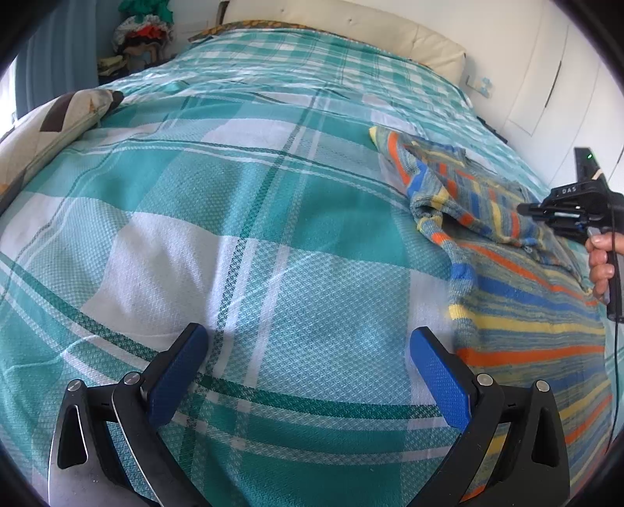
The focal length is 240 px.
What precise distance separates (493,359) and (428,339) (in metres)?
0.06

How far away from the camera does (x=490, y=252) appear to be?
0.504 ft

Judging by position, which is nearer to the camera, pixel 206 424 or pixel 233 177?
pixel 206 424

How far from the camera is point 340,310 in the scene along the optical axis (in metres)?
0.11

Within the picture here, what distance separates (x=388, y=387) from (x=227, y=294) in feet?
0.27

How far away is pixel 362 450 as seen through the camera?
70 millimetres

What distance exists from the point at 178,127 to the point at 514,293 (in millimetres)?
356

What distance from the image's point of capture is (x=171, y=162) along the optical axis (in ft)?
0.52

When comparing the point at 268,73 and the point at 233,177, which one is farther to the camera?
the point at 268,73

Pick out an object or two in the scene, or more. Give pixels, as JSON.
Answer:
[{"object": "patterned pillow", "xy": [51, 124]}, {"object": "small striped knit sweater", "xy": [518, 296]}, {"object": "cream headboard cushion", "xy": [351, 27]}]

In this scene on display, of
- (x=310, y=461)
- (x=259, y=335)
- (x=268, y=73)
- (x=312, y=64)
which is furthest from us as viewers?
(x=312, y=64)

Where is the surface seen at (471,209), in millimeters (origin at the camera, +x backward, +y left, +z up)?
(-196, -161, 49)

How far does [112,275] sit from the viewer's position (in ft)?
0.30

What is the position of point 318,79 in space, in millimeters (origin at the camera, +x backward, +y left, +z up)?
(-532, -26, 497)

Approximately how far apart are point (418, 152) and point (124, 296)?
0.32 metres

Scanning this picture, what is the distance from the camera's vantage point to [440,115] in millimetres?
623

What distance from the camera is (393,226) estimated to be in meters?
0.15

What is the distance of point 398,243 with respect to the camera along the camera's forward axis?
14.3 cm
